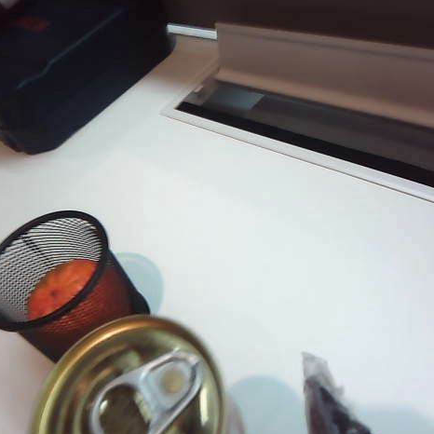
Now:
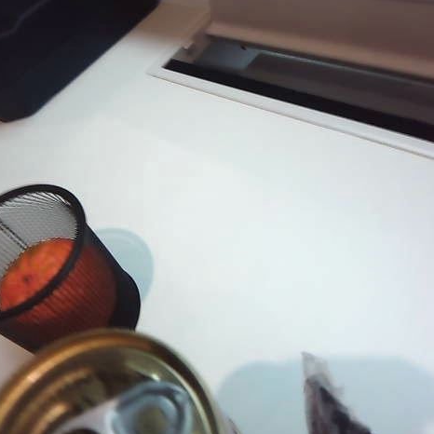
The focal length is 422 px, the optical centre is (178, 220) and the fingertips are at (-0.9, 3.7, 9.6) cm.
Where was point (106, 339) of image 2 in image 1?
[141, 322]
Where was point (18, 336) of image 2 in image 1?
[43, 343]
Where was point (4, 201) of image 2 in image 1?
[36, 225]
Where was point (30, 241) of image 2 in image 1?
[56, 261]
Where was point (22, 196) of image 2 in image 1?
[53, 220]
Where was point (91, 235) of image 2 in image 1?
[112, 257]
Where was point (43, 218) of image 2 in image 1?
[70, 241]
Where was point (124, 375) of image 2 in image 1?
[154, 349]
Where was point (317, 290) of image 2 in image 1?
[313, 310]
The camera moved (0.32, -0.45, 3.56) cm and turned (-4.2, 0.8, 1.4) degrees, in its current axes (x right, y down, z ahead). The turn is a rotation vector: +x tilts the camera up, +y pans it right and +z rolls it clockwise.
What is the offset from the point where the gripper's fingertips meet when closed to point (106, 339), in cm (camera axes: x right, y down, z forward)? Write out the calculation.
In image 1: (141, 322)
Lens distortion: small
Without the rotation = (141, 322) rotated by (4.2, -0.8, -1.4) degrees = (138, 291)
Disparity in y = 291 - 339 = -48 px
Pixels from centre = 291 - 220 = 71 px
Depth = (focal length * move down - pixels from centre * move ahead) / disparity = (422 * (-0.45) - 71 * 3.56) / (-48) = (-189.9 - 252.76) / (-48) = -442.66 / (-48) = 9.2 cm
Right of the camera = (x - centre x) * depth / focal length = (106 - 178) * 9.2 / 422 = -1.6 cm
Down from the camera = (y - centre y) * depth / focal length = (339 - 220) * 9.2 / 422 = 2.6 cm
Offset = (right, down, depth) - fingertips = (-1.6, 2.6, 9.2) - (-0.9, 3.7, 9.6) = (-0.7, -1.1, -0.4) cm
Is that point where the fingertips would close? maybe
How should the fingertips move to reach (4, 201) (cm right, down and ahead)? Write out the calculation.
In image 1: (36, 225)
Lens distortion: small
Without the rotation = (36, 225) rotated by (4.2, -0.8, -1.4) degrees = (29, 198)
Disparity in x = 29 - 4 = 25 px
Pixels from centre = 29 - 178 = -149 px
Depth = (focal length * move right - pixels from centre * move ahead) / disparity = (422 * 0.32 - (-149) * 3.56) / 25 = (135.04 - (-530.44)) / 25 = 665.48 / 25 = 26.6 cm
Right of the camera = (x - centre x) * depth / focal length = (4 - 178) * 26.6 / 422 = -11.0 cm
Down from the camera = (y - centre y) * depth / focal length = (201 - 220) * 26.6 / 422 = -1.2 cm
Offset = (right, down, depth) - fingertips = (-11.0, -1.2, 26.6) - (-0.9, 3.7, 9.6) = (-10.1, -4.9, 17.0) cm
Is that point where the fingertips would close? no
